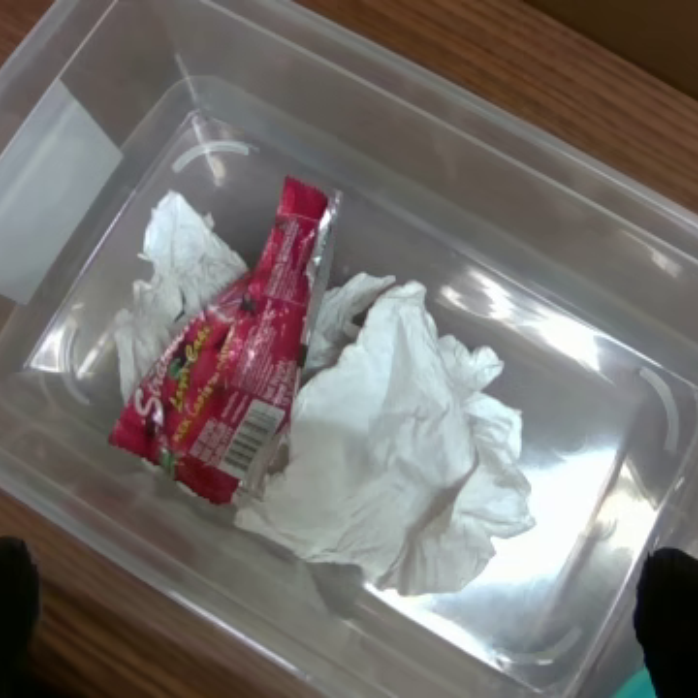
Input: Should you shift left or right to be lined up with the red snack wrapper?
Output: Left.
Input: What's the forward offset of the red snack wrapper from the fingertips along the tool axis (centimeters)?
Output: 15.4 cm.
